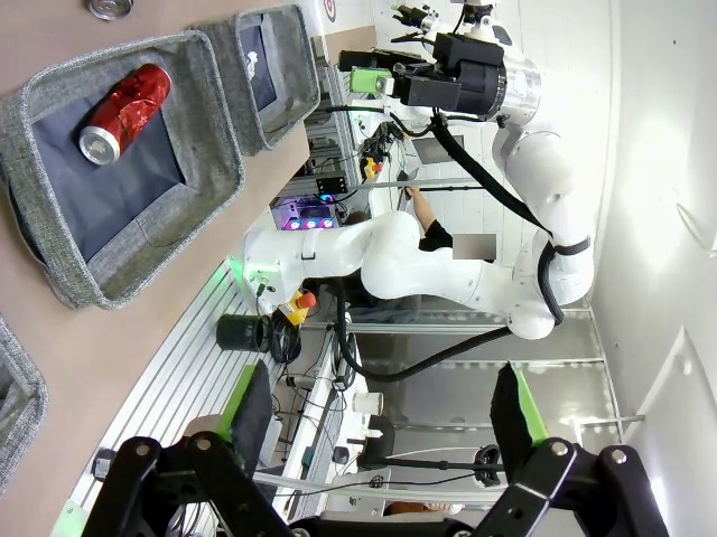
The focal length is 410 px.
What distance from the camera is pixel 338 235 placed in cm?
89.0

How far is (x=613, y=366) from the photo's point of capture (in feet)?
9.874

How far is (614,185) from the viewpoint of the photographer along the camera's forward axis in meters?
2.970

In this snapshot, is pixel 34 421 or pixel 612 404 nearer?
pixel 34 421

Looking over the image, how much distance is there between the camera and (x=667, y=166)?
6.645 feet

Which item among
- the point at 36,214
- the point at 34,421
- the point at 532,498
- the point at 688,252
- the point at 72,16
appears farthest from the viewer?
the point at 688,252

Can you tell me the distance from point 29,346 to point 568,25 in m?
3.415

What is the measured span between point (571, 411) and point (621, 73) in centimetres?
272.5

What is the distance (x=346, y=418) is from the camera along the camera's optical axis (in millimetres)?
1315

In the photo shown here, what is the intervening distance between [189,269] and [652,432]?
3038 millimetres

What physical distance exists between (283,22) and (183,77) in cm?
34.6

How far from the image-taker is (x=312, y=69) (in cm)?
75.0

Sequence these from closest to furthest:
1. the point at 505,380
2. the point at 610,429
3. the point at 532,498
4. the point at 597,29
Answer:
the point at 532,498, the point at 505,380, the point at 597,29, the point at 610,429

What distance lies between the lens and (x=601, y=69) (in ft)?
8.278

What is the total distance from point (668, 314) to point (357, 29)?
261.5 centimetres

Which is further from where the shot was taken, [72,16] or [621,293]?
[621,293]

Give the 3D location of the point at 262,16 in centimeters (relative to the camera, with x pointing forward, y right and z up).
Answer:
(65.3, -18.9, 49.0)

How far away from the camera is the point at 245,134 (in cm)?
56.2

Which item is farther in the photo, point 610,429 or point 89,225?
point 610,429

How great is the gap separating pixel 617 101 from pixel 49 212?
141.21 inches

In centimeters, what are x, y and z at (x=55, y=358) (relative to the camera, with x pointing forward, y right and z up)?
(31.2, -30.0, -8.4)

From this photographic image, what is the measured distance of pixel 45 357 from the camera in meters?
0.300

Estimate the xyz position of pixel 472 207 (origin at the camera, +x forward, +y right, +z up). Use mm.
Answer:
(3327, 929, 556)
